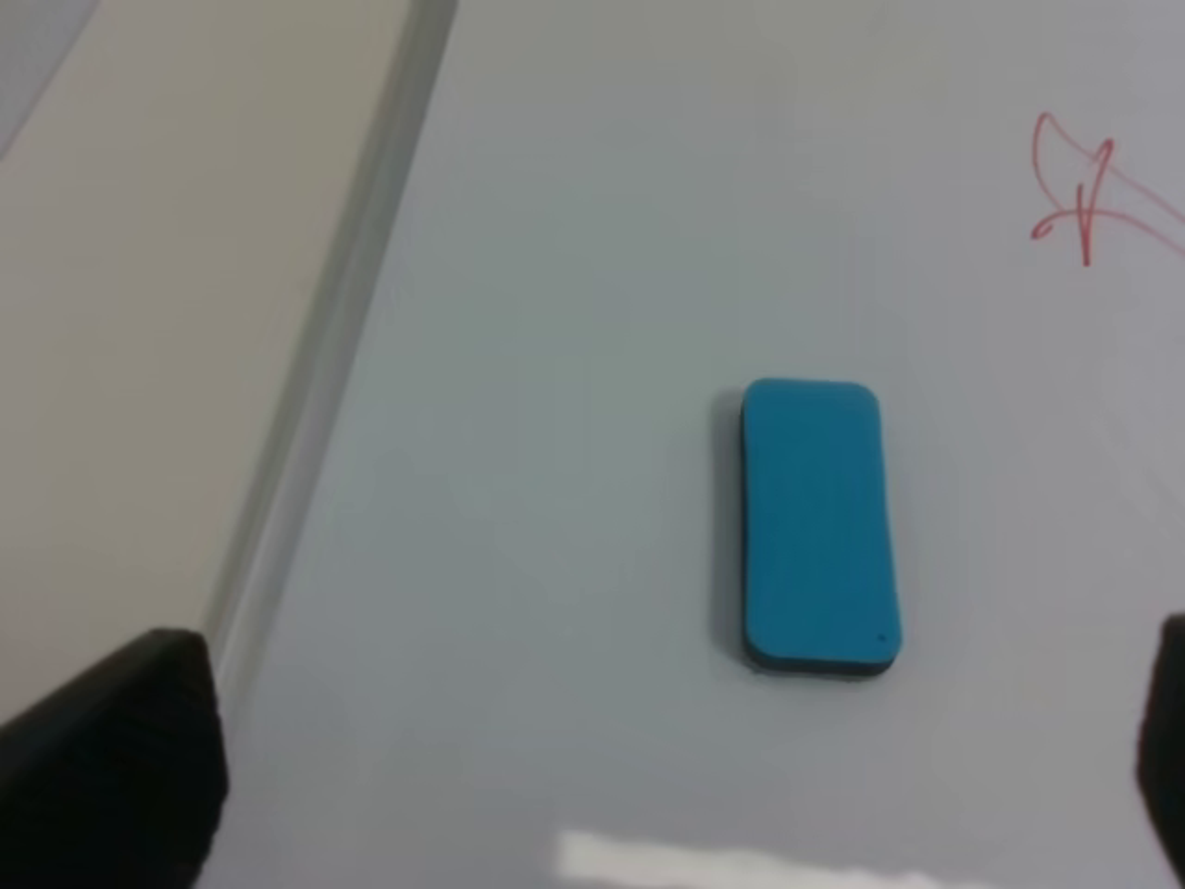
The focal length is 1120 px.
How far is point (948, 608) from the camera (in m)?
0.367
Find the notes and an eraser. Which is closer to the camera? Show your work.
Notes: pixel (1095, 195), depth ~ 47.5 cm
Eraser: pixel (815, 523), depth ~ 36.7 cm
Compare the depths: 36.7 < 47.5
Closer to the camera: eraser
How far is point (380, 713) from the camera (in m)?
0.332
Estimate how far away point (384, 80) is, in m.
0.495
